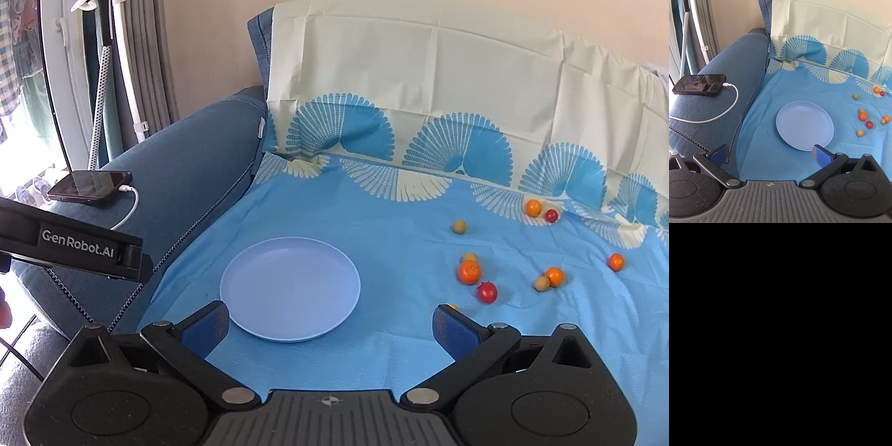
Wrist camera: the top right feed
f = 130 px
1. Please report the distance between the lens and pixel column 867, row 73. Measure in millimetres.
around 619 millimeters
2. I need to know which of the phone seen at column 699, row 85 and the empty pale blue plate seen at column 804, row 125 is farther from the camera.
the empty pale blue plate
3. closer one? pixel column 748, row 207 / pixel column 716, row 138
pixel column 748, row 207
4. At what distance from the camera does pixel column 779, row 25 appear? Measure in millimetres.
around 540 millimeters
5. Could you estimate how far pixel column 694, row 75 is from the camera? Measure in millimetres.
around 298 millimeters
6. How far away does pixel column 804, row 136 sit from the point where this was shot? Measure in millimetres.
around 393 millimeters
